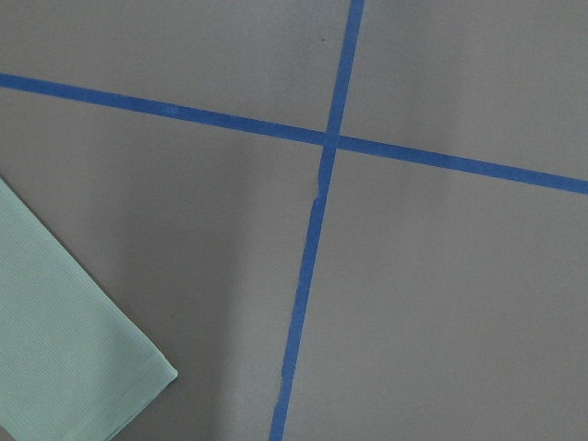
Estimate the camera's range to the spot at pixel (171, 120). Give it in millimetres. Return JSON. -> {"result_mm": 315}
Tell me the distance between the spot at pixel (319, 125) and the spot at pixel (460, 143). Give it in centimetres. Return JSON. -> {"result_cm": 10.6}
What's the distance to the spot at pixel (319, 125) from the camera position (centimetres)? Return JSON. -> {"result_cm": 31.6}
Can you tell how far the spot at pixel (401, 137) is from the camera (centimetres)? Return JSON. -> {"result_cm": 31.7}
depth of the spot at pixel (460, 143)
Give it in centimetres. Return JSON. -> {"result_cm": 31.8}
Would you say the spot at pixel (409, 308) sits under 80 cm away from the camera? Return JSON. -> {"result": true}
